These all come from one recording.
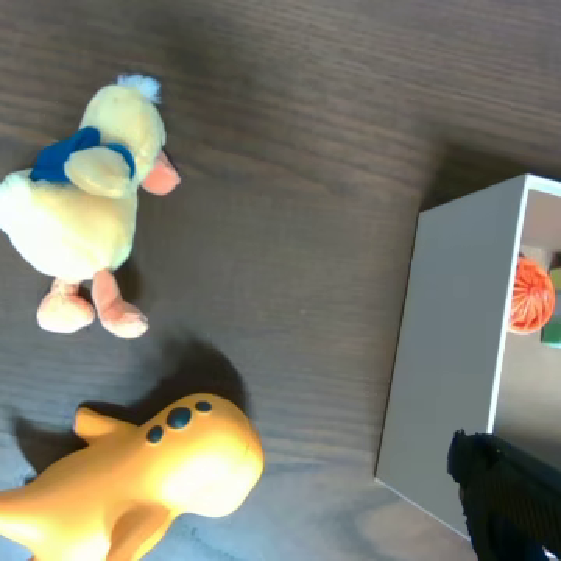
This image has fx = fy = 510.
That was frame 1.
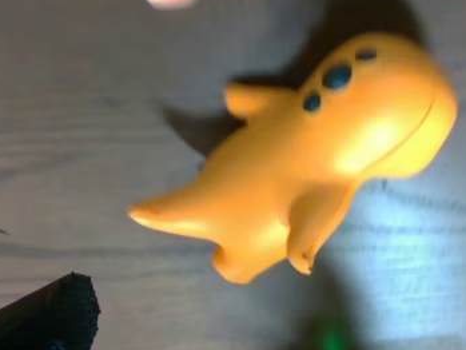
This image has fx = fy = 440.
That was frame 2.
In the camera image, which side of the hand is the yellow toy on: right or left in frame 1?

Left

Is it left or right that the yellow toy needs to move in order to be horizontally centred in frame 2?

Left

